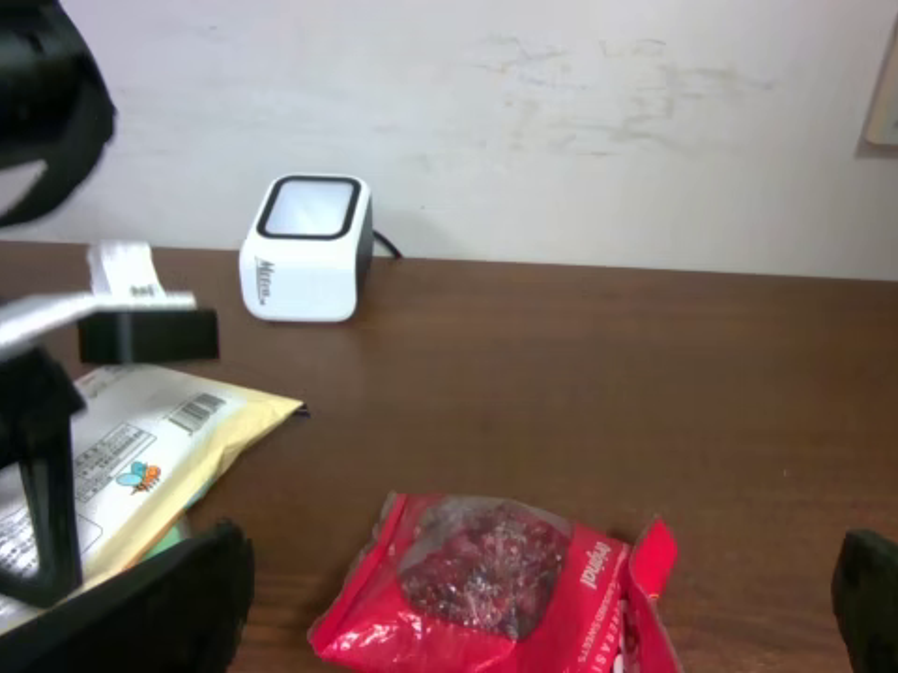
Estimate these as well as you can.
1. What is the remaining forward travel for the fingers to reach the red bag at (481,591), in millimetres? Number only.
108
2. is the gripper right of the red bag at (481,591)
Yep
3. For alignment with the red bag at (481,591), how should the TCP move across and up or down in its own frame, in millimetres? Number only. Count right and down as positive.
-25, 126
